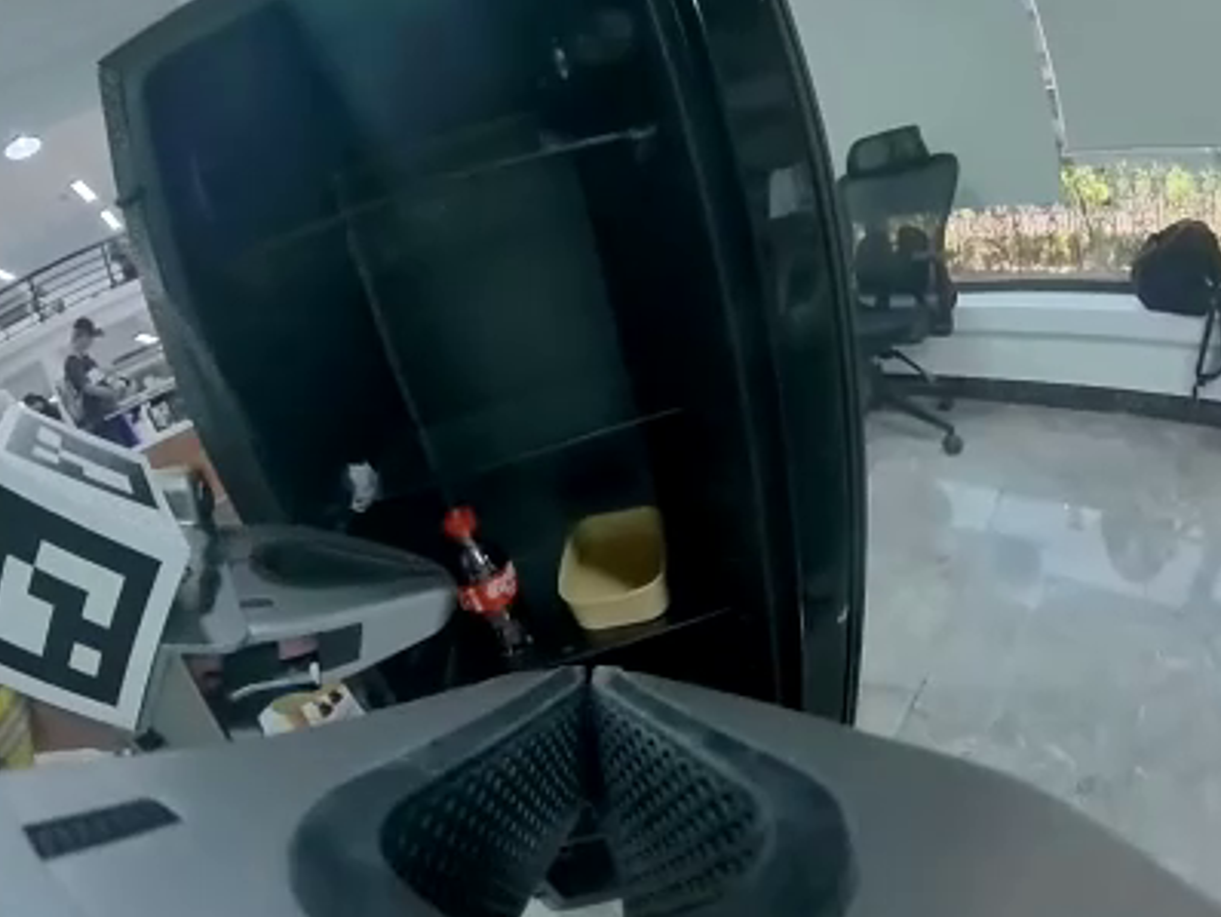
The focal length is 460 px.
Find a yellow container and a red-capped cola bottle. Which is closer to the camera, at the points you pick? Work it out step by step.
Yellow container: at (615, 571), depth ≈ 51.2 cm
Red-capped cola bottle: at (486, 578), depth ≈ 41.0 cm
Comparison: 41.0 < 51.2
Answer: red-capped cola bottle
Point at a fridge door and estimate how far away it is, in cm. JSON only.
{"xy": [762, 234], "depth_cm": 22.2}
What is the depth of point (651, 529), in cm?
53.3
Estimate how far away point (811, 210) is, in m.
0.210
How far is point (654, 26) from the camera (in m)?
0.199
